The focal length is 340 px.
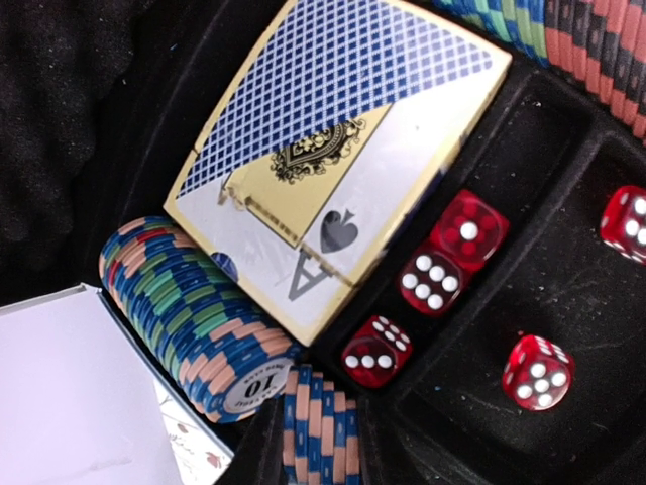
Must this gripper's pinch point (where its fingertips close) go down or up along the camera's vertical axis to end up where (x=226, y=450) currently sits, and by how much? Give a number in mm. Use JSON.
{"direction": "down", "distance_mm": 22}

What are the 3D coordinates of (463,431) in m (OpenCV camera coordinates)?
(0.047, 0.063, 0.094)

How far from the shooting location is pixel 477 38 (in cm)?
6.8

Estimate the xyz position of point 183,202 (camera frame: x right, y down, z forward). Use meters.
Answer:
(-0.042, -0.011, 0.101)

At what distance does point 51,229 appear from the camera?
106 millimetres

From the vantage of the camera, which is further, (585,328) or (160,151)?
(160,151)

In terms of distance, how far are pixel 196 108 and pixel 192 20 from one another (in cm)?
2.9

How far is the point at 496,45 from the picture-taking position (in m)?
0.07

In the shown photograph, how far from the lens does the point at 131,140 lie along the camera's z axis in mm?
98

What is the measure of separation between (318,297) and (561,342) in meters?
0.07

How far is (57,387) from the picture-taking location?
161mm

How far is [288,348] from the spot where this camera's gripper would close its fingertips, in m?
0.02

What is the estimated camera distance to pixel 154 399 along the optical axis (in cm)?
23.1

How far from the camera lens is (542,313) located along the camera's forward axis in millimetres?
83

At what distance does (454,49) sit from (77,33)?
0.10 metres

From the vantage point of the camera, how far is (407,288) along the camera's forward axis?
0.09 m

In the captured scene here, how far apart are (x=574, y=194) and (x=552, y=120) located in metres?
0.02

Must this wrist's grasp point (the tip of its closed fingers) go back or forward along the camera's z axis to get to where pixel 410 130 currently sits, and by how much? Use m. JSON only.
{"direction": "back", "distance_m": 0.018}

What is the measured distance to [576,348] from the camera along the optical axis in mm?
79

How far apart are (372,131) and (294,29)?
4.0cm

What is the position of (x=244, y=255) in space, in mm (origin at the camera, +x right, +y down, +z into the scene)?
(-21, 5, 93)

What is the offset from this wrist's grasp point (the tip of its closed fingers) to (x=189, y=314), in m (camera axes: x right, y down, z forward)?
(-0.039, -0.029, 0.001)

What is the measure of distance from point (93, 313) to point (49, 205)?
12.4cm
